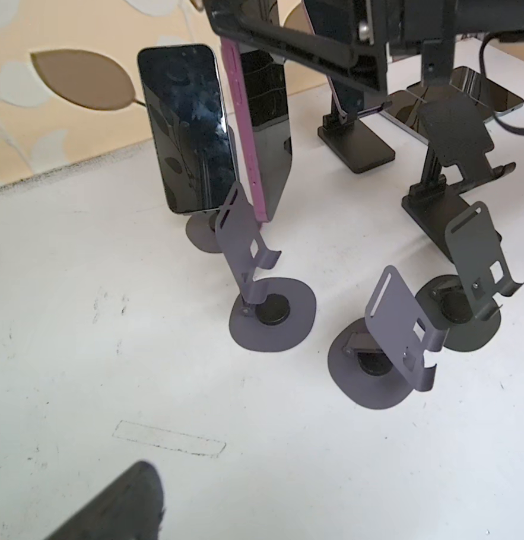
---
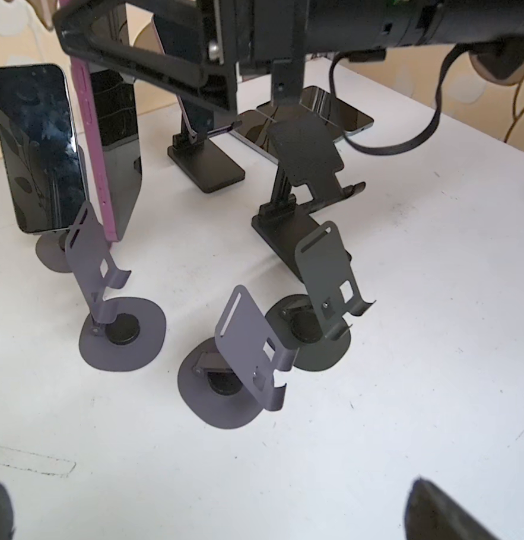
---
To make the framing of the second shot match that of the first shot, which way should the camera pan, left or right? Left
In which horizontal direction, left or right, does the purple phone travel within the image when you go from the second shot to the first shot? Right
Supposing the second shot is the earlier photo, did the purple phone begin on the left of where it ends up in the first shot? Yes
